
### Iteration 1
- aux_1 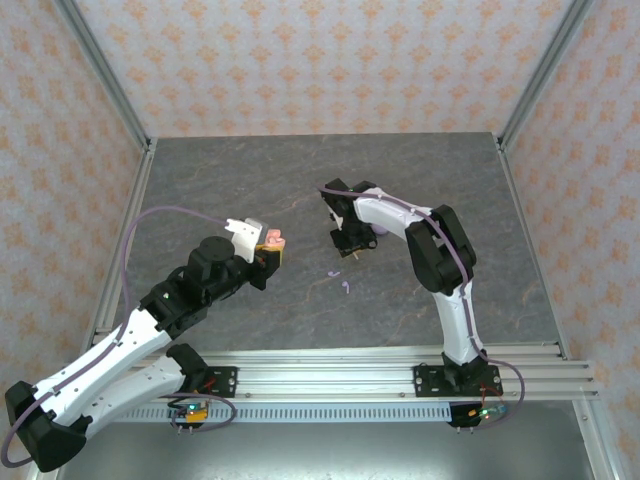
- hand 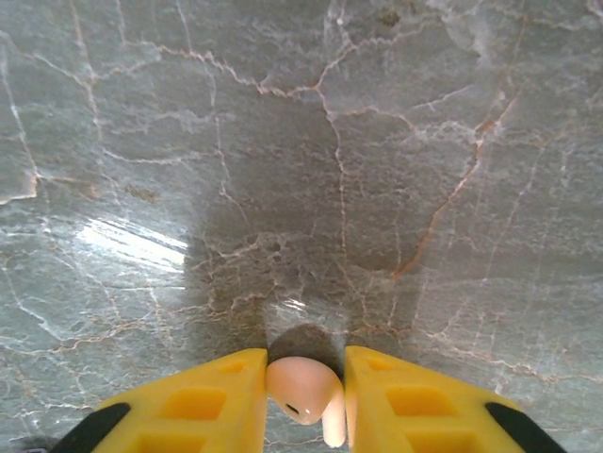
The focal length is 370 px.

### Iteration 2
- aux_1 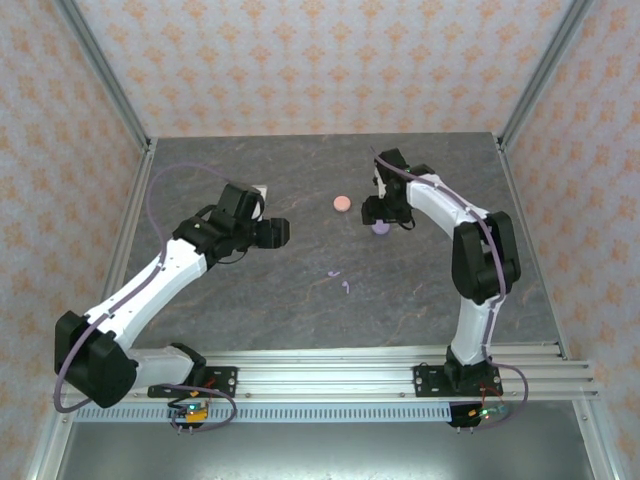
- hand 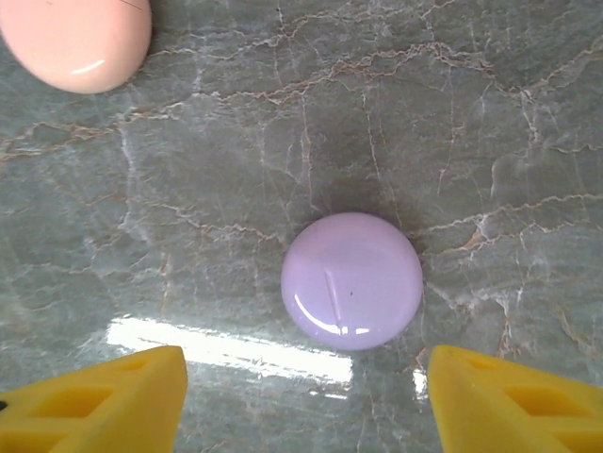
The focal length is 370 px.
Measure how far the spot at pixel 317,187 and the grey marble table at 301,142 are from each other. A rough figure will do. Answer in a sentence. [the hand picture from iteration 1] The estimated distance from the grey marble table at 301,142 to the spot at pixel 317,187 is 0.01 meters.
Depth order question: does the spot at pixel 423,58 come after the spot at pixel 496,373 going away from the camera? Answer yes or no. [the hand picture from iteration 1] No.
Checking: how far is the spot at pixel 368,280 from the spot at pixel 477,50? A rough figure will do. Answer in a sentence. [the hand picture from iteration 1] The spot at pixel 368,280 and the spot at pixel 477,50 sit about 0.05 meters from each other.
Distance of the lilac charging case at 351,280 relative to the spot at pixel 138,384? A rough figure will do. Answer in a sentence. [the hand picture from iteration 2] The actual distance between the spot at pixel 138,384 and the lilac charging case at 351,280 is close to 0.07 meters.
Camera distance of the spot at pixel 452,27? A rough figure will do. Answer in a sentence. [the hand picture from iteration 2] The camera's distance to the spot at pixel 452,27 comes out to 0.12 meters.
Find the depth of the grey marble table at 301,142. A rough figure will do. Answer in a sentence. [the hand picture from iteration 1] The z-distance from the camera to the grey marble table at 301,142 is 0.07 meters.
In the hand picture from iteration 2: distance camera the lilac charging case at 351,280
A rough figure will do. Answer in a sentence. From where the picture was taken, the lilac charging case at 351,280 is about 0.12 meters away.
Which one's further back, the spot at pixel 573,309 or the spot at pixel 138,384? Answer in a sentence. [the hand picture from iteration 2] Looking at the spot at pixel 573,309 and the spot at pixel 138,384, the one further back is the spot at pixel 573,309.
